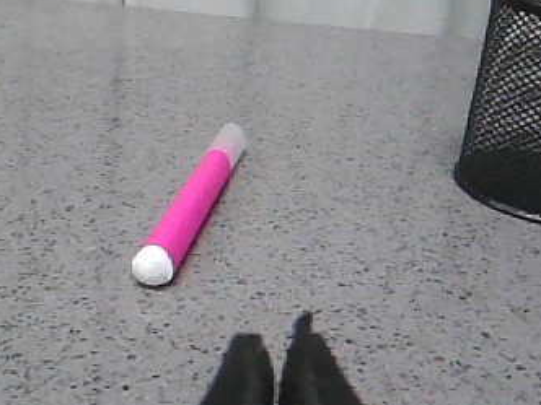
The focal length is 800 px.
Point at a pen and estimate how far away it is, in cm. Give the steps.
Position in the image: (189, 207)
Edge pixels: (175, 195), (207, 217)
Size in pixels = √((207 − 175)² + (217 − 195)²) = 39 px
True size ≈ 1.6 cm
Distance from the camera = focal length × true size / size in pixels = 800 × 1.6 / 39 = 32.8 cm
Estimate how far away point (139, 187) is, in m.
0.357
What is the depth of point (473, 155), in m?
0.382
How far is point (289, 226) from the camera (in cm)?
33.8
